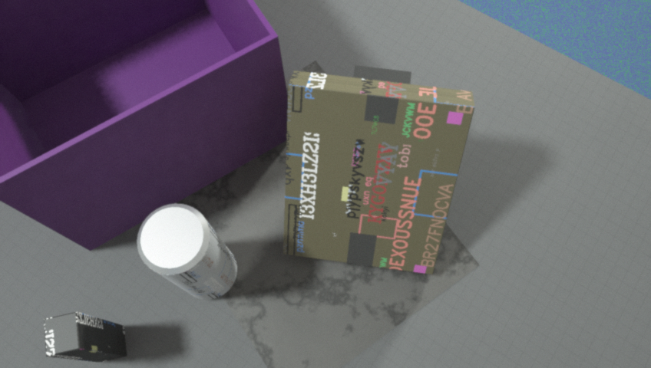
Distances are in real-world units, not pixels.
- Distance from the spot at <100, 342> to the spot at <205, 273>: 10.8 centimeters
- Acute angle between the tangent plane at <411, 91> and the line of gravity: 56°
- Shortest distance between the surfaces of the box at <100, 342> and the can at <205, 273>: 6.3 centimeters
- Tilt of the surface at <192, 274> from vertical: 0°
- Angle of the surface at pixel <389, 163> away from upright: 34°
